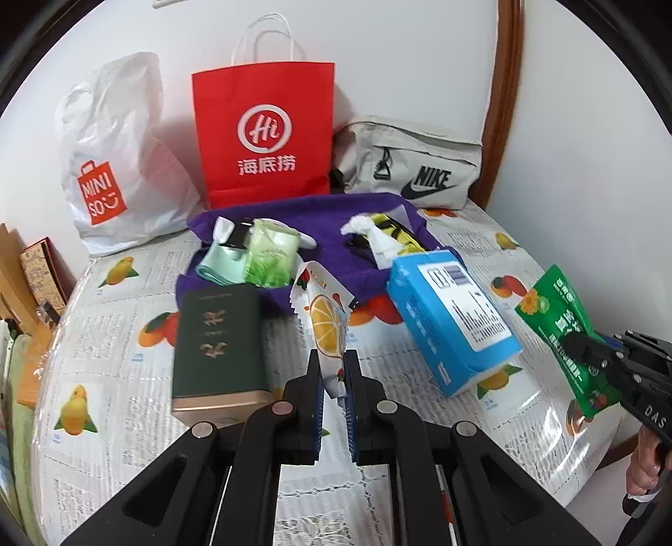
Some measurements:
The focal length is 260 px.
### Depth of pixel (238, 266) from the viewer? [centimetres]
29.1 cm.

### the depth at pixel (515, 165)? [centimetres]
52.0 cm.

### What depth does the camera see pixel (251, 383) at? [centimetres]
16.7 cm.

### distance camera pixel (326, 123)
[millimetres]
362 mm.

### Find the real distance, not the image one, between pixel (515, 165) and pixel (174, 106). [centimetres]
84.3 cm.

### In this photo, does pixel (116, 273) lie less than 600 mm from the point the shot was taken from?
Yes.

